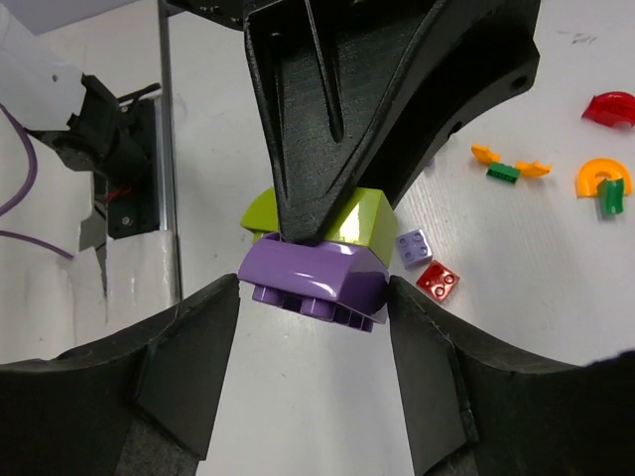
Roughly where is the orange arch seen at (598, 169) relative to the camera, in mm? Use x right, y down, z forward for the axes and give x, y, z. (281, -69, 396)
